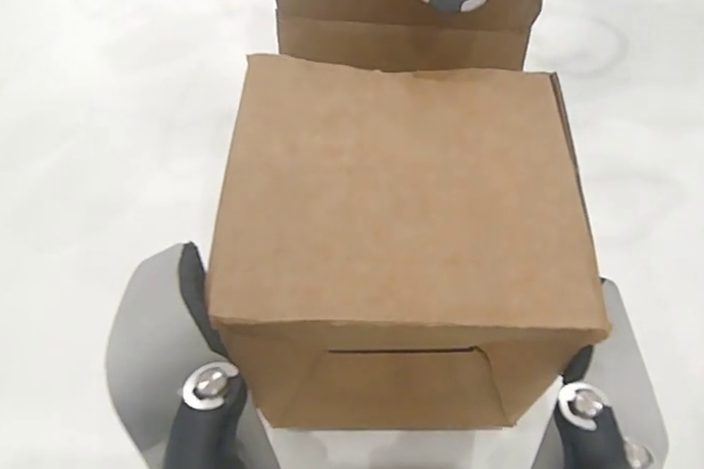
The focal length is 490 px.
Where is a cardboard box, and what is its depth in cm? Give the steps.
Position in the image: (405, 216)
Opposite edges: (221, 195), (581, 195)
Apparent size = 581 - 221 = 360 px
True size ~ 8.1 cm
Distance = focal length * true size / apparent size = 490 * 8.1 / 360 = 11.0 cm
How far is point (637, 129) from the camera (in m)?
0.25
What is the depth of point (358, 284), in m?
0.09
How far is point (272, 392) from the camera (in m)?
0.12
